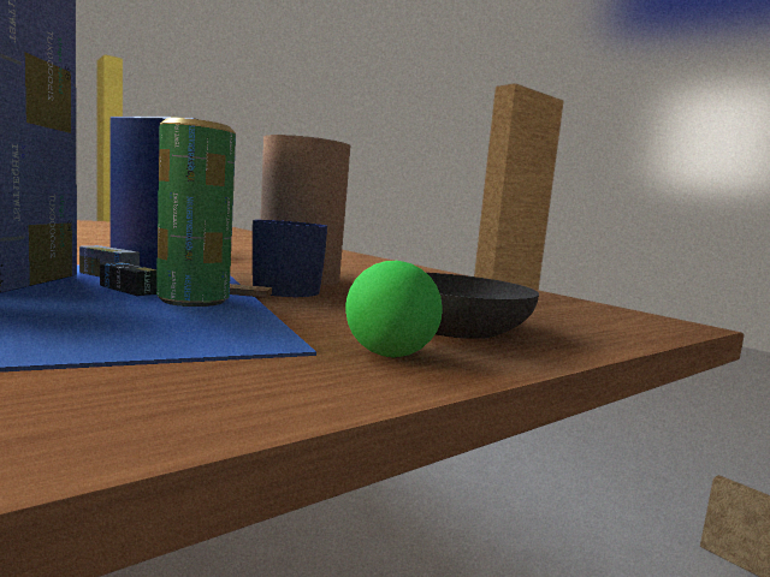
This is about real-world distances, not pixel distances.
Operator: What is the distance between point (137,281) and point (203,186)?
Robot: around 9.8 cm
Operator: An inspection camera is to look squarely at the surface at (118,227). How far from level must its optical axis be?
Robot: around 0 deg
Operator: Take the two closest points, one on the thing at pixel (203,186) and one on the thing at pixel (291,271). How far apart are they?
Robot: around 4.6 cm
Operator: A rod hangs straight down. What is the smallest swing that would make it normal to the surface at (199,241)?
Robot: around 90 deg
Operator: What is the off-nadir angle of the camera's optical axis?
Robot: around 81 deg
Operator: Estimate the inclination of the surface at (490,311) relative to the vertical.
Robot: around 16 deg
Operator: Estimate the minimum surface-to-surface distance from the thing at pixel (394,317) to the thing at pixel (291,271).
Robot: around 15.1 cm
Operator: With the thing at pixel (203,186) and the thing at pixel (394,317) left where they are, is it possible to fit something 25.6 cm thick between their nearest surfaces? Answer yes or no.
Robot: no
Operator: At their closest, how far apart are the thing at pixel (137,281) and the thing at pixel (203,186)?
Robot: around 1.0 cm
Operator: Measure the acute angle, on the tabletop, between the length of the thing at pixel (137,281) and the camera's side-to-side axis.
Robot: around 33 deg
